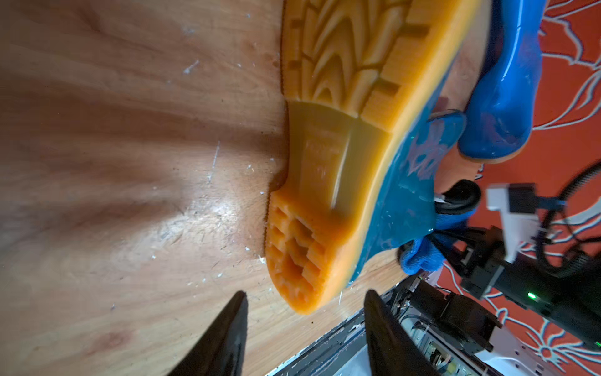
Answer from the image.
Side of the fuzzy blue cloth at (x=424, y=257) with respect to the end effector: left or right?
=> right
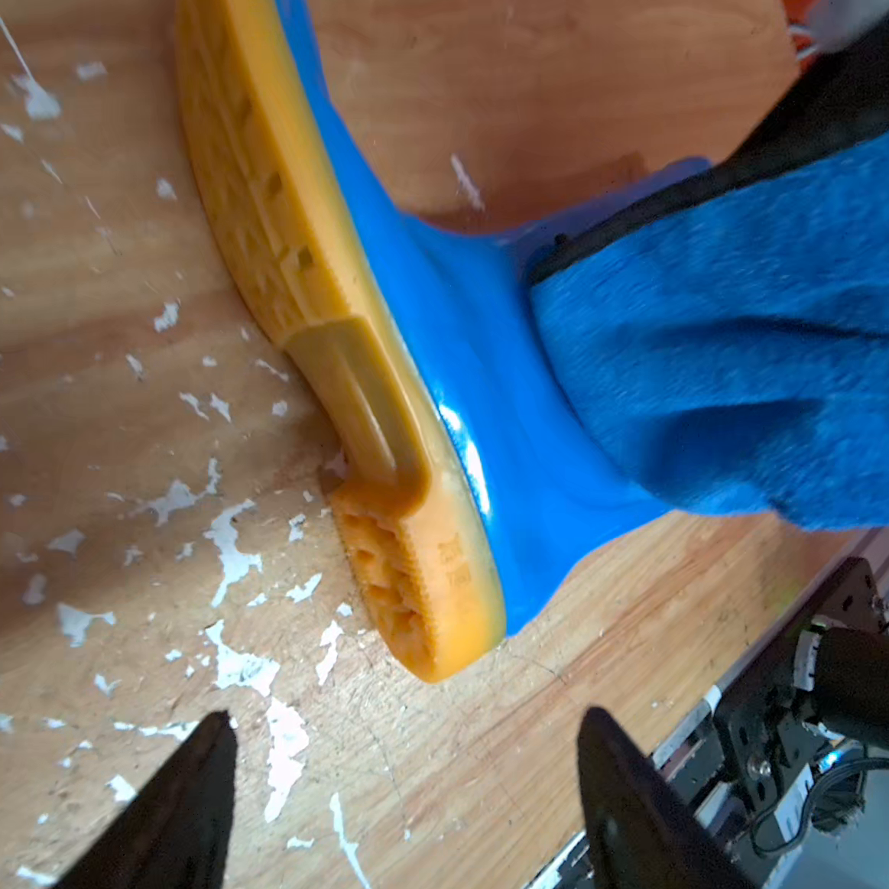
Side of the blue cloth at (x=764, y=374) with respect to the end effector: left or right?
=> right
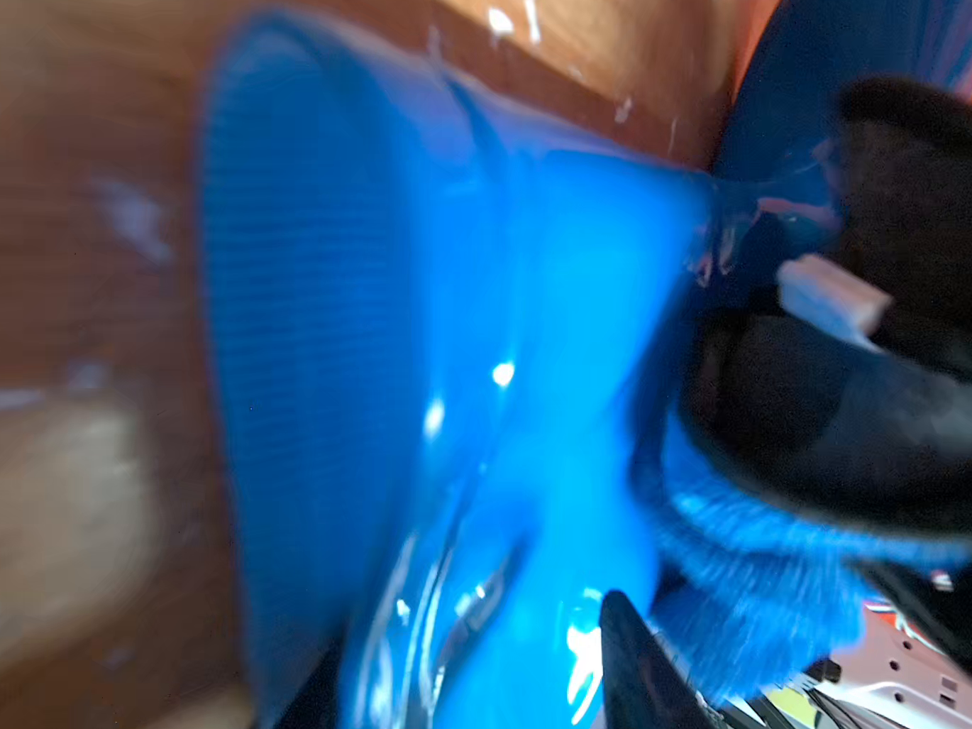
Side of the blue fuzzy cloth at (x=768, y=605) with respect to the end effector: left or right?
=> right
